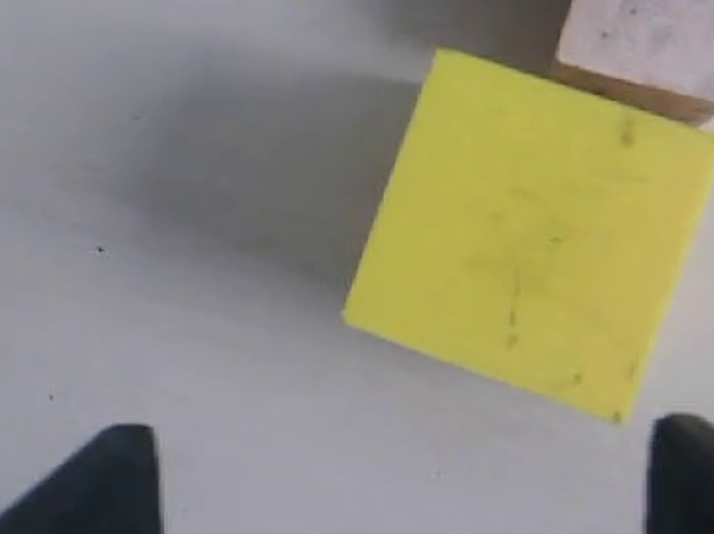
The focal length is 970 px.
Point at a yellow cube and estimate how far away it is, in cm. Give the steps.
Position in the image: (538, 220)
Endpoints: (390, 179), (675, 282)
Size in pixels = √((675 - 390)² + (282 - 179)²) = 303 px
Actual size ≈ 6.0 cm
Depth = focal length · actual size / size in pixels = 970 · 6.0 / 303 = 19.2 cm
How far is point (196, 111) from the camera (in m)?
0.268
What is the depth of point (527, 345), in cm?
19.4
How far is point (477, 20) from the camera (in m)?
0.258
